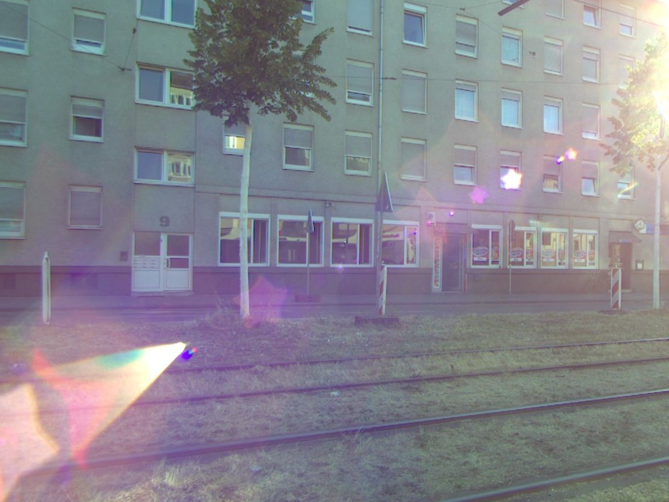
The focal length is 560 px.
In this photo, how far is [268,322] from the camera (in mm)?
9832

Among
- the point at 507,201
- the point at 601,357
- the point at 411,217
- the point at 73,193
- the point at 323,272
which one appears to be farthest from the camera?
the point at 507,201

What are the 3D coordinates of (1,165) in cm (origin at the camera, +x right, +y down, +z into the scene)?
(-998, -249, 1763)

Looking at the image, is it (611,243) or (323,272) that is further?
(611,243)

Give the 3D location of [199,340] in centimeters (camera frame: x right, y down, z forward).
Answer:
(-202, 129, 861)

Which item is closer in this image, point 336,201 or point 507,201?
point 336,201

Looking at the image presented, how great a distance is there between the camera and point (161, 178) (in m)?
19.4

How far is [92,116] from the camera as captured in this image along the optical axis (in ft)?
71.1

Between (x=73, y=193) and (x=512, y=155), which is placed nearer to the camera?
(x=73, y=193)

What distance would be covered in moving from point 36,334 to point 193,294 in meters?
9.67

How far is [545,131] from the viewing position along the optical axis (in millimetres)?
25880

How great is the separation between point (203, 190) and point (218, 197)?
54 centimetres

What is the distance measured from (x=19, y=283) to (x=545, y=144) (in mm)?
21997

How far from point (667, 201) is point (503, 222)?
11.3 metres

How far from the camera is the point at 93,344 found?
26.4 ft

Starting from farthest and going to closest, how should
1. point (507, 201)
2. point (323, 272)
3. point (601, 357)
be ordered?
point (507, 201) > point (323, 272) > point (601, 357)

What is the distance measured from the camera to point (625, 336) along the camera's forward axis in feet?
33.0

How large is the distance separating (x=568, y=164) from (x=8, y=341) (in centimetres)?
2479

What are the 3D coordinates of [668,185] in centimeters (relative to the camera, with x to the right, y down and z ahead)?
(1811, -341, 2916)

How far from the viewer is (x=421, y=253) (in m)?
23.2

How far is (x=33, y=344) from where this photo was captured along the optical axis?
25.8ft

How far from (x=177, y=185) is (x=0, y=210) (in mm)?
5175

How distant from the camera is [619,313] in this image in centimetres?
1310
